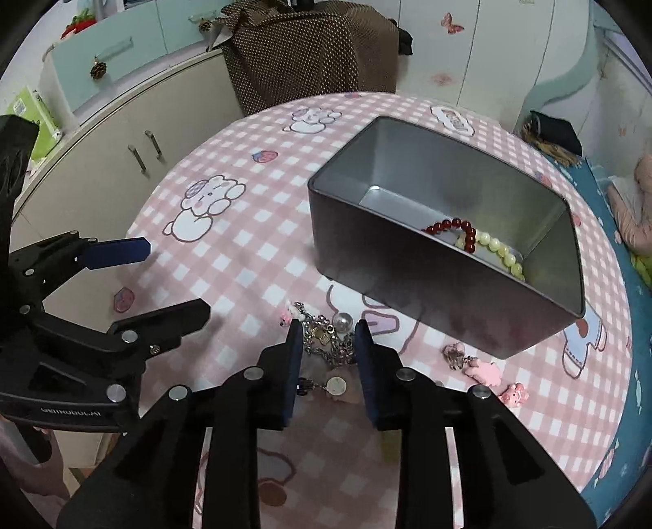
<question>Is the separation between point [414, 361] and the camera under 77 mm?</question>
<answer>No</answer>
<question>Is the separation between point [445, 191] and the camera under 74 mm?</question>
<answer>No</answer>
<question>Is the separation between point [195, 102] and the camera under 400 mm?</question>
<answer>No</answer>
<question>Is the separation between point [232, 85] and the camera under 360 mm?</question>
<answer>No</answer>
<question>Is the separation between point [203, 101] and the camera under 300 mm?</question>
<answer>No</answer>
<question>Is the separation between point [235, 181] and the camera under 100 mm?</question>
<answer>No</answer>
